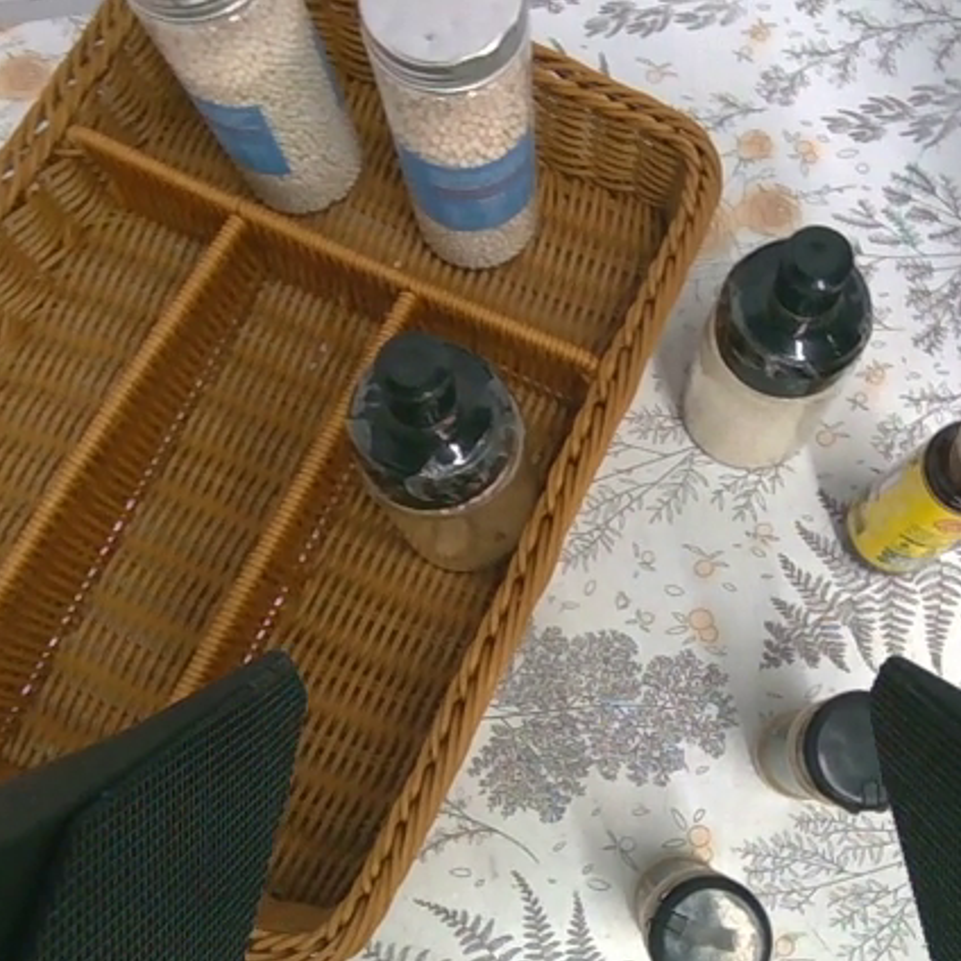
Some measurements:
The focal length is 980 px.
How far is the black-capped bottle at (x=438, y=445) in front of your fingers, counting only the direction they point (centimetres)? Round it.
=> Around 16 centimetres forward.
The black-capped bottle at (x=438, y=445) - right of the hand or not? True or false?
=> False.
